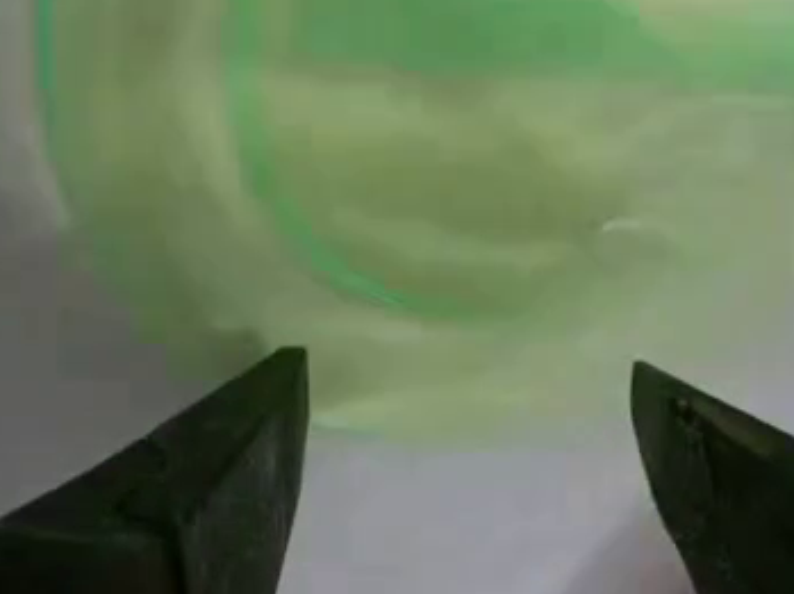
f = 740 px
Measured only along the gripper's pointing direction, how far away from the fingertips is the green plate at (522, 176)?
47 millimetres.

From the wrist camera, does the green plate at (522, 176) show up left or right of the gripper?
Pretty sure it's right.

